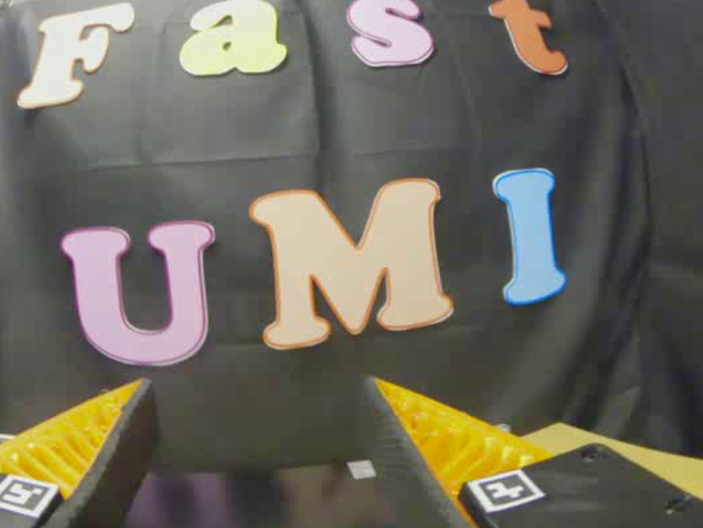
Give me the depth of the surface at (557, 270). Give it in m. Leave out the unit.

0.863

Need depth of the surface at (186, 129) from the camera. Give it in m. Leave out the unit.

0.710

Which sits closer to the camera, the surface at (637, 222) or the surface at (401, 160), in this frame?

surface at (401, 160)

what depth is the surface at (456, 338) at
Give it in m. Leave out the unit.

0.809

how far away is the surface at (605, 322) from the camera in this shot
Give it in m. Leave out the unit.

0.910

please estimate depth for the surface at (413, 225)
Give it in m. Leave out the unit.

0.788

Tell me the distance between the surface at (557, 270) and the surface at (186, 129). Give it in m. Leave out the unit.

0.814

